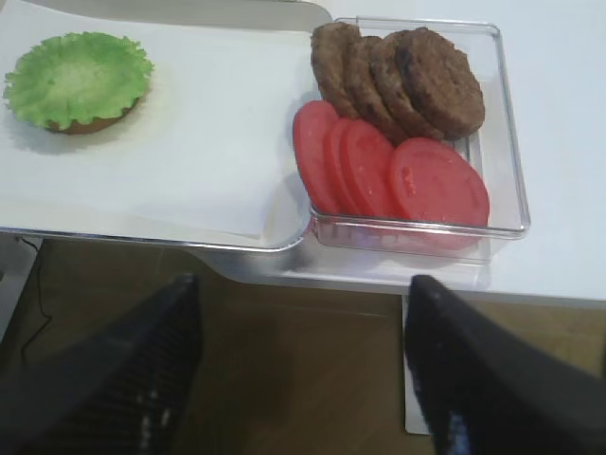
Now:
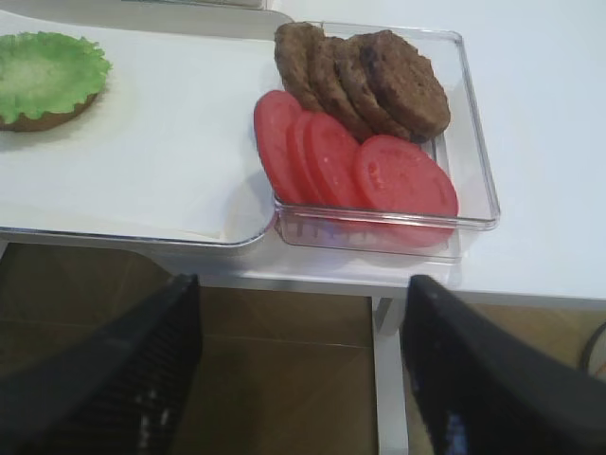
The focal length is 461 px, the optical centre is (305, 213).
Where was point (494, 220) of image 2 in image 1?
[524, 230]
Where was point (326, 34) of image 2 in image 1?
[361, 33]
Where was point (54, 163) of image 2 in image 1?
[105, 165]
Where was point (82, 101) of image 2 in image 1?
[129, 106]
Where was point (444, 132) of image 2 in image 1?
[478, 130]
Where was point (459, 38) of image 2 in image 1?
[497, 32]
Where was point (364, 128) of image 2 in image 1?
[398, 130]
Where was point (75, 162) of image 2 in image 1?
[124, 164]
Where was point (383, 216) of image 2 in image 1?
[414, 225]
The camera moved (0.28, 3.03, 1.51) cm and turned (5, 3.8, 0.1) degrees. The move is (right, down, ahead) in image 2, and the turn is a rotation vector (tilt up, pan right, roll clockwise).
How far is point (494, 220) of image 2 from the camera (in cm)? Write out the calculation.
Same point in image 1: (524, 230)
Lens distortion: small
Corrected for the turn = (524, 230) rotated by (-5, -3.8, -0.1) degrees = (489, 269)
Parallax in y = 269 − 220 = 49 px
Pixels from centre = 269 − 213 = 56 px
Depth = (focal length × move down − pixels from centre × move ahead) ÷ parallax = (461 × 3.03 − 56 × 1.51) ÷ 49 = (1396.83 − 84.56) ÷ 49 = 1312.27 ÷ 49 = 26.8 cm
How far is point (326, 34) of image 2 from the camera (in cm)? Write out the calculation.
Same point in image 1: (361, 33)
Lens distortion: small
Corrected for the turn = (361, 33) rotated by (-5, -3.8, -0.1) degrees = (329, 79)
Parallax in y = 79 − 34 = 45 px
Pixels from centre = 79 − 213 = -134 px
Depth = (focal length × move down − pixels from centre × move ahead) ÷ parallax = (461 × 3.03 − (-134) × 1.51) ÷ 45 = (1396.83 − (-202.34)) ÷ 45 = 1599.17 ÷ 45 = 35.5 cm
